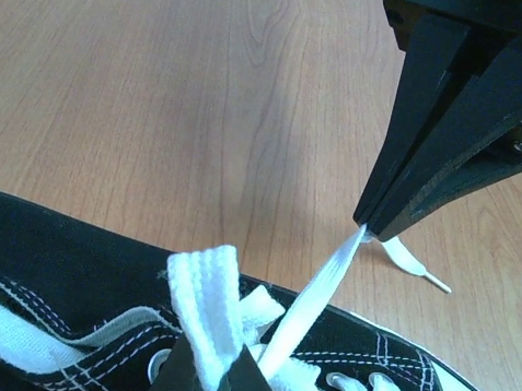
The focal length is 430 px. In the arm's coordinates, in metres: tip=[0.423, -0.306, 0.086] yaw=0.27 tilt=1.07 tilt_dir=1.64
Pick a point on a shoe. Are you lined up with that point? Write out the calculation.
Shoe: at (7, 306)
Where the gripper would land if lowered straight down: (211, 358)
Error right in the picture ~ -0.048 m
Error up in the picture ~ 0.017 m
Picture right, in the arm's axes = (cos(yaw), sin(yaw)) = (cos(0.27), sin(0.27)) = (0.964, 0.267)
Picture up, in the arm's axes = (-sin(yaw), cos(yaw)) = (-0.267, 0.964)
Move = error right * picture right + error up * picture up = -0.048 * (0.964, 0.267) + 0.017 * (-0.267, 0.964) = (-0.051, 0.004) m
New position = tip + move = (0.423, -0.306) + (-0.051, 0.004) = (0.372, -0.302) m
Length of the move = sqrt((-0.051)**2 + 0.004**2) = 0.051 m
Lined up (within 0.02 m)? 0.051 >= 0.02, so no
